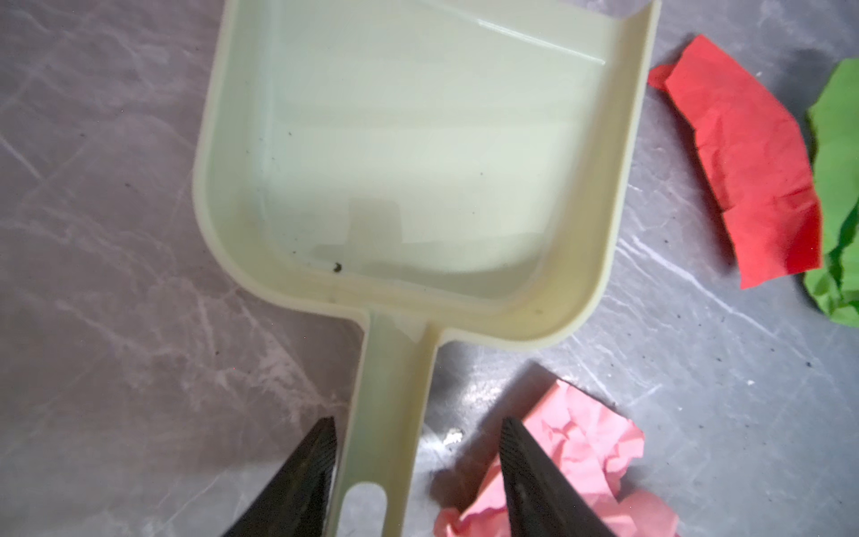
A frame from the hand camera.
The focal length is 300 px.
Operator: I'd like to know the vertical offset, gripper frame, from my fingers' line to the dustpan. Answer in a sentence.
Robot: In the gripper's own frame, the dustpan's up/down displacement from the approach line is 78 millimetres up.
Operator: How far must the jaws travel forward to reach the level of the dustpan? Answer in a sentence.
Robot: Only counting the approach direction, the dustpan is forward of the fingertip plane by 51 millimetres.
